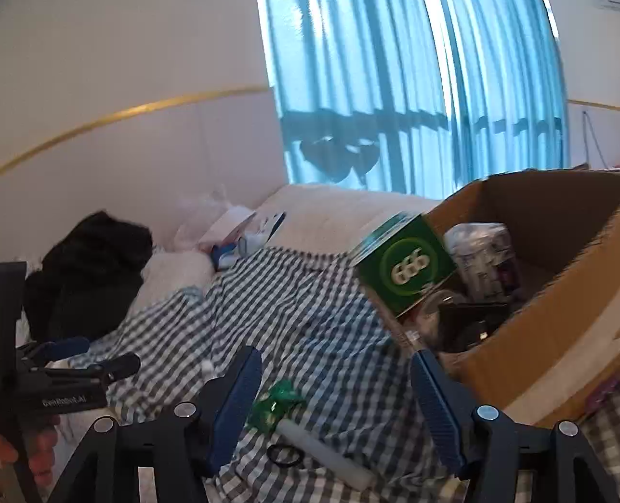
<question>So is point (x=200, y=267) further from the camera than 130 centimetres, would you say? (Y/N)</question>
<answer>N</answer>
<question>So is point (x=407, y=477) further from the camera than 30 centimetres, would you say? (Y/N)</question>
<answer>N</answer>
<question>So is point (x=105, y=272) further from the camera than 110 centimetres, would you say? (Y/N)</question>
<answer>N</answer>
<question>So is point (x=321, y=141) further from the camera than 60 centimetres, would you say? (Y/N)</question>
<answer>Y</answer>
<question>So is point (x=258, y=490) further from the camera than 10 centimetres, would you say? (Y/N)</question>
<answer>Y</answer>
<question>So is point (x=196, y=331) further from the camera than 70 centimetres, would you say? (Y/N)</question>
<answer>N</answer>
